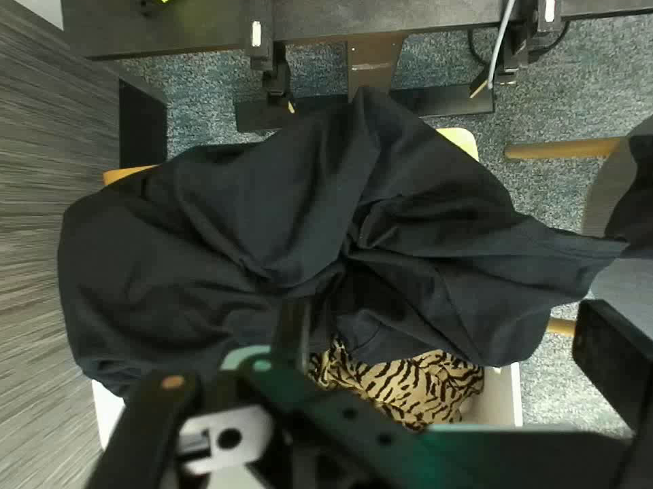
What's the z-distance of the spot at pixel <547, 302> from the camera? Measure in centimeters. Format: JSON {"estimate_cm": 40}
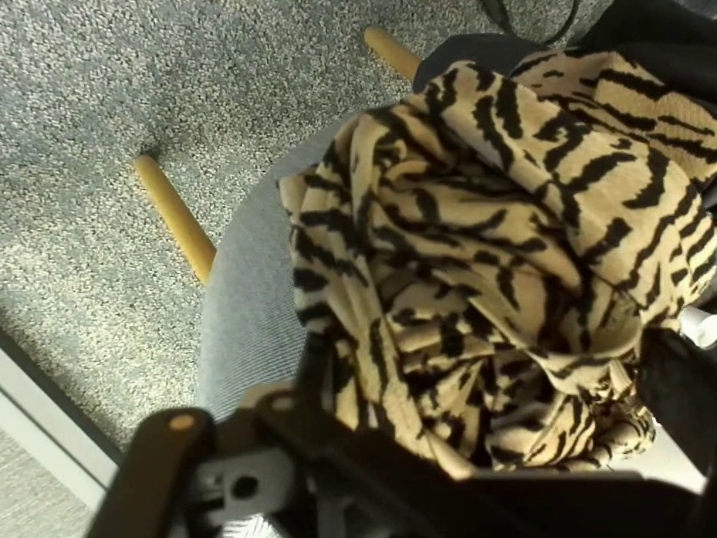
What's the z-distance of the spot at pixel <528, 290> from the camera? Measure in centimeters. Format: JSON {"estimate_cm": 15}
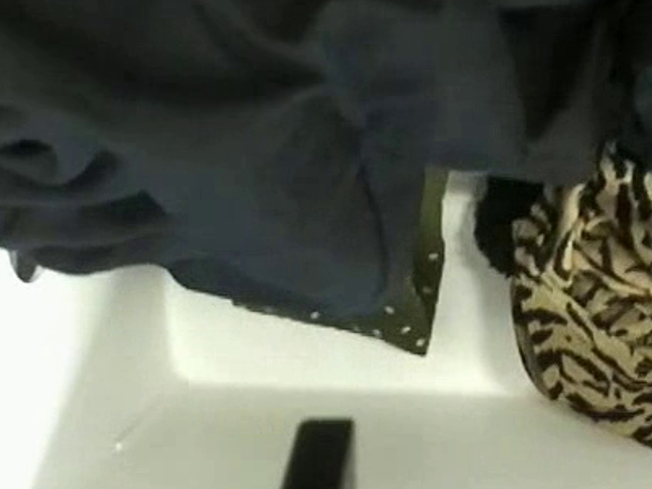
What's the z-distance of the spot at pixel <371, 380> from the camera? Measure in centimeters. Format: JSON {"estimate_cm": 56}
